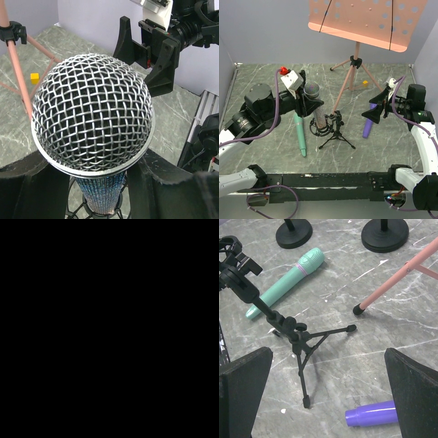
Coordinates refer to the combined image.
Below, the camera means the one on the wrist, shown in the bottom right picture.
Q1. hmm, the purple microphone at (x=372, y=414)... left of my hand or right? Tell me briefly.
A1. With respect to the fingers, the purple microphone at (x=372, y=414) is located on the right.

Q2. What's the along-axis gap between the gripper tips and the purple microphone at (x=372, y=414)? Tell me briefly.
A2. To be level with the purple microphone at (x=372, y=414), the gripper must still advance 14 mm.

